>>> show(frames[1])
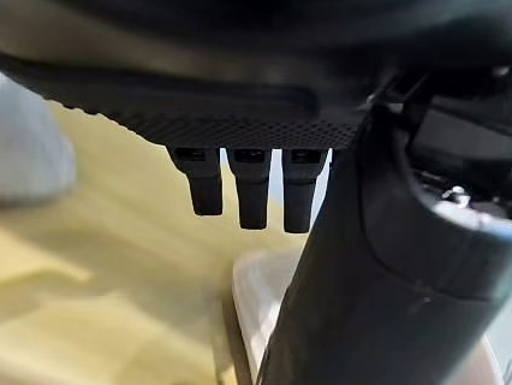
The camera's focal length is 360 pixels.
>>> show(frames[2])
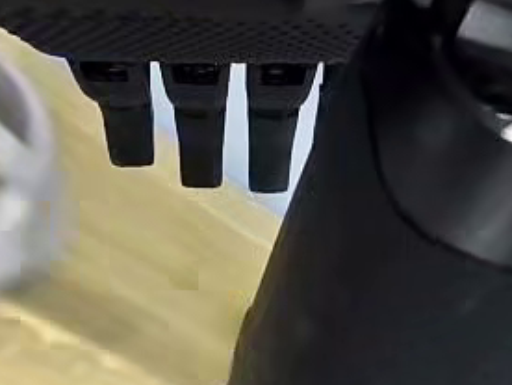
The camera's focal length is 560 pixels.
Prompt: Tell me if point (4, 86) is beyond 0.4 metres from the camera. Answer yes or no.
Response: No.

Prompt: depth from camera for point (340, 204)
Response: Approx. 0.06 metres.

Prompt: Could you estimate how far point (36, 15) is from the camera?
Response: Approx. 0.07 metres.

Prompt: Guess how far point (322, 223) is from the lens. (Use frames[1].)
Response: Approx. 0.06 metres.

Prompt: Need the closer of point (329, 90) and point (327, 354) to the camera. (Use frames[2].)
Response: Point (327, 354).

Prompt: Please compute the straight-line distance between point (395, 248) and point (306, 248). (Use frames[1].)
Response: Approx. 0.02 metres.

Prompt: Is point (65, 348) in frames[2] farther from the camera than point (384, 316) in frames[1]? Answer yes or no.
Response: Yes.

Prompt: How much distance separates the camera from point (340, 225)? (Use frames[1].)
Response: Approx. 0.06 metres.

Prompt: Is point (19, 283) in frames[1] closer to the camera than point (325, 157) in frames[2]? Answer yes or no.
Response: No.

